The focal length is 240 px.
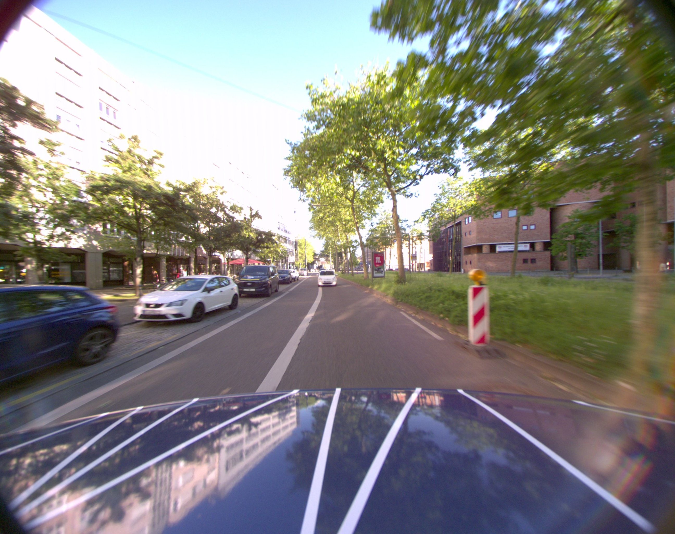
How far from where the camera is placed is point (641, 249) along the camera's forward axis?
3313 mm

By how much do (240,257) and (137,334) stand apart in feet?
129

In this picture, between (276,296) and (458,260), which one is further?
(458,260)

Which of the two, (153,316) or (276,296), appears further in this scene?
(276,296)

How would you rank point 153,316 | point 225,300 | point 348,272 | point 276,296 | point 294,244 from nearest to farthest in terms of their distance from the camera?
1. point 153,316
2. point 225,300
3. point 276,296
4. point 348,272
5. point 294,244

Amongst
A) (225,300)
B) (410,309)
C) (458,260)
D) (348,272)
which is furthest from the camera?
(458,260)

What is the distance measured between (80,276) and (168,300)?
2479 cm

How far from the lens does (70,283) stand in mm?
21171

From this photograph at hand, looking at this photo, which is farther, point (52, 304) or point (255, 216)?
point (255, 216)

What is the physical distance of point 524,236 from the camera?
1830 inches

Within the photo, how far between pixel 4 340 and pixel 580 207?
2044 inches

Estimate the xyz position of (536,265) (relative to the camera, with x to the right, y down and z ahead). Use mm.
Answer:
(38248, -858, 45755)

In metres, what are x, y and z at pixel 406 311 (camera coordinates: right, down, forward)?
(2.39, 1.49, 8.41)

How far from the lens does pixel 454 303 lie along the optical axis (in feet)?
23.6

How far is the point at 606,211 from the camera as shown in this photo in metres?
3.93

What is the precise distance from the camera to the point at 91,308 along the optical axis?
4.27m

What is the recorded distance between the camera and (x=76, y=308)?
13.2 ft

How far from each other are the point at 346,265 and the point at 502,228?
32573 mm

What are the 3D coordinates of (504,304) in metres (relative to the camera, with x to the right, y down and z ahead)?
(4.42, 0.94, 6.34)

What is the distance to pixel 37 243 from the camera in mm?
13965

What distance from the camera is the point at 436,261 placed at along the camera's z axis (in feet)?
227

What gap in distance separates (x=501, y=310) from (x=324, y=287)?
608 inches

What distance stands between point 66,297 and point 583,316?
9784 mm
